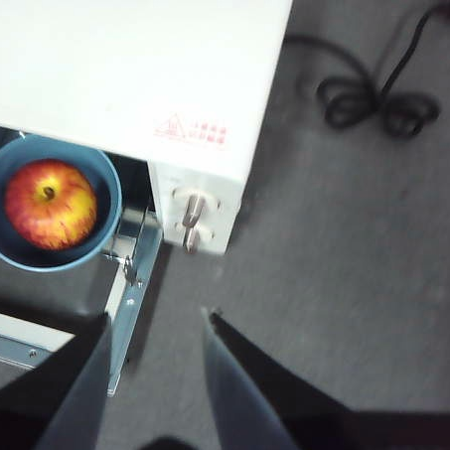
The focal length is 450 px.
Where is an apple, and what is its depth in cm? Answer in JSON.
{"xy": [50, 198], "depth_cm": 35.5}
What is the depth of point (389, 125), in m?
0.511
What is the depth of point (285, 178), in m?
0.509
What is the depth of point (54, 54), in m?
0.281
